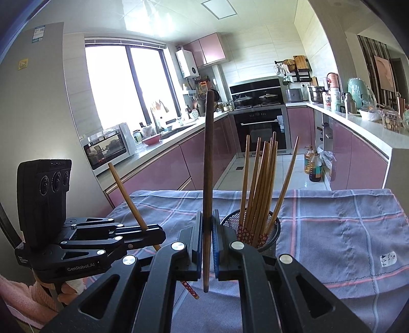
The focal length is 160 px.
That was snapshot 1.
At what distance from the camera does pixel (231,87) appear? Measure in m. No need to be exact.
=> Pixel (231,87) appears at a camera distance of 2.44 m.
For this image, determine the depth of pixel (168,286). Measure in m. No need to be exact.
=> Relative to the camera, pixel (168,286) sits at a depth of 0.05 m.
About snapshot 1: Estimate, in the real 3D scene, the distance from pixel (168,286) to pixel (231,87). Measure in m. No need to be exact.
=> The direct distance between pixel (168,286) and pixel (231,87) works out to 2.93 m.
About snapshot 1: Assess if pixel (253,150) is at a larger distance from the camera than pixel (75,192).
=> Yes
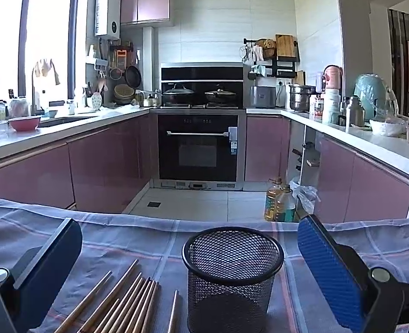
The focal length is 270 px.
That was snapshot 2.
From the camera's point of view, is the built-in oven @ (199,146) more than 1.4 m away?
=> Yes
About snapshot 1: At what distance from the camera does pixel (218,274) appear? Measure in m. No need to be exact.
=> Pixel (218,274) lies at roughly 0.07 m from the camera.
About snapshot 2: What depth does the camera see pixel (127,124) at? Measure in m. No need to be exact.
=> Pixel (127,124) lies at roughly 2.00 m from the camera.
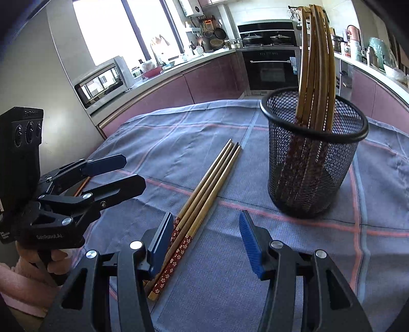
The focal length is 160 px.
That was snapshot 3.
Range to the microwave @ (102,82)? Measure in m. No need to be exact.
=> Relative to the camera, the microwave @ (102,82) sits at a depth of 0.62 m.
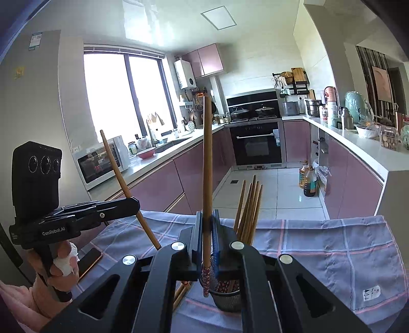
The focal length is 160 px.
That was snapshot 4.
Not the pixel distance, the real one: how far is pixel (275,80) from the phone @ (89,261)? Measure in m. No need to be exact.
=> Pixel (275,80) and the phone @ (89,261) are 3.01 m apart.
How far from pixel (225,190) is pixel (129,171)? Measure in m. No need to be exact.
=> The distance separating pixel (129,171) and pixel (225,190) is roughly 1.38 m.
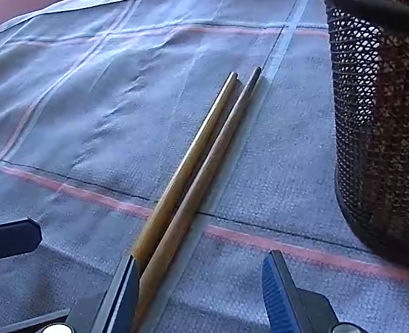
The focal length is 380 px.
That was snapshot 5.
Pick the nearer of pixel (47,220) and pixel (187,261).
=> Measured from the camera, the closer of pixel (47,220) and pixel (187,261) is pixel (187,261).
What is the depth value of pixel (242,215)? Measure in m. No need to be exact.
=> The camera is separated from pixel (242,215) by 0.16 m.
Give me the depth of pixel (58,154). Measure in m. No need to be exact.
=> Pixel (58,154) has a depth from the camera of 0.22 m.
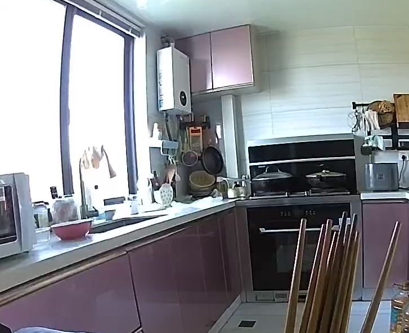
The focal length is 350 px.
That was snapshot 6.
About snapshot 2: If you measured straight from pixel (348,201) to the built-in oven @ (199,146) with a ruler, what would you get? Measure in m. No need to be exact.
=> Measured in 3D, the distance from pixel (348,201) to the built-in oven @ (199,146) is 1.67 m.
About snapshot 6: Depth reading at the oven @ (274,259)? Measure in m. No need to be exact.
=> The distance between the camera and the oven @ (274,259) comes out to 2.41 m.
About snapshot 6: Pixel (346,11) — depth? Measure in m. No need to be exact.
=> In camera coordinates, pixel (346,11) has a depth of 2.49 m.
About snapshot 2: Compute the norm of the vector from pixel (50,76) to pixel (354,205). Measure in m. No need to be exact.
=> The distance of pixel (50,76) from pixel (354,205) is about 1.73 m.
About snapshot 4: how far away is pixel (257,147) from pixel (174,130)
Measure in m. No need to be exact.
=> Pixel (174,130) and pixel (257,147) are 1.30 m apart.
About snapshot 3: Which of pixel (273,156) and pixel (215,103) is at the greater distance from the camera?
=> For pixel (273,156) versus pixel (215,103), the deeper object is pixel (215,103).
